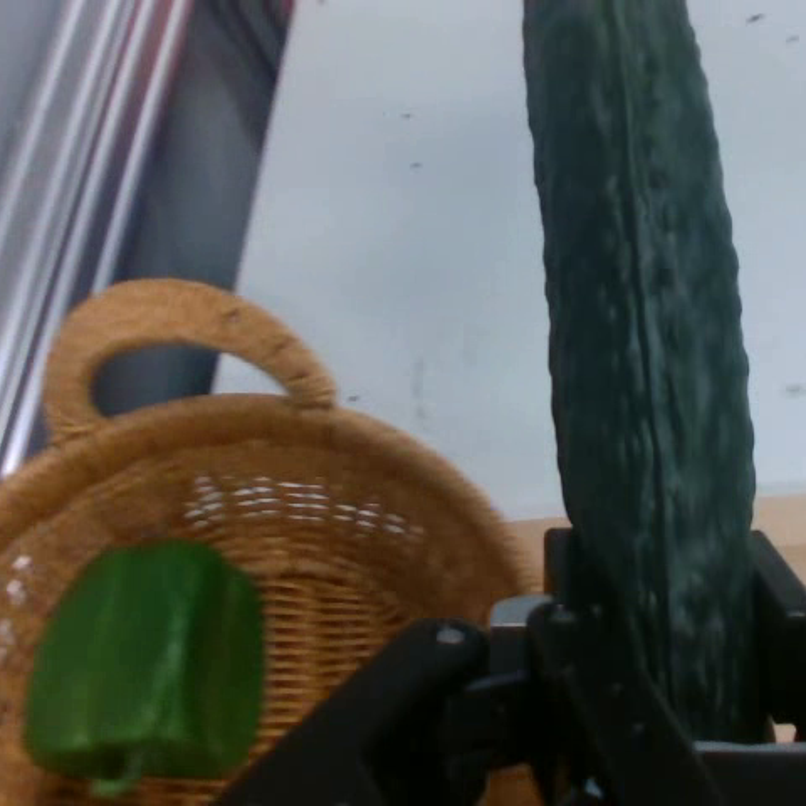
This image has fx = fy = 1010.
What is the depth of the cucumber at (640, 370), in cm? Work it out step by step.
True size ≈ 3.1 cm
Endpoints: (550, 378), (748, 362)
Size in the image = sqrt((748 - 550)^2 + (378 - 362)^2) = 199 px
Depth = focal length * true size / size in the image = 1010 * 3.1 / 199 = 15.7 cm
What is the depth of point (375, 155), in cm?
51.9
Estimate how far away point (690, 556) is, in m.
0.15
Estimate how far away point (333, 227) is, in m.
0.51
